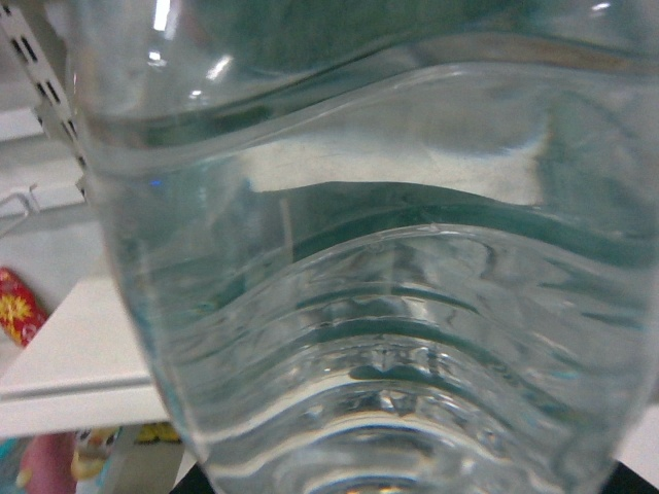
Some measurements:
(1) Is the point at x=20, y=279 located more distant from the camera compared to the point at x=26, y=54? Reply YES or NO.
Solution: YES
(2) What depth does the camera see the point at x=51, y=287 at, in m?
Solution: around 0.683 metres
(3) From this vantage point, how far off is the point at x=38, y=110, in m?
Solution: around 0.498 metres
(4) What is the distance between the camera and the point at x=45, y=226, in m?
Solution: around 0.610 metres
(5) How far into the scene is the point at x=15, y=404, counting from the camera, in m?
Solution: around 0.300 metres
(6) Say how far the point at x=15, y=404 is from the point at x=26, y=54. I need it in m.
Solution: around 0.419 metres
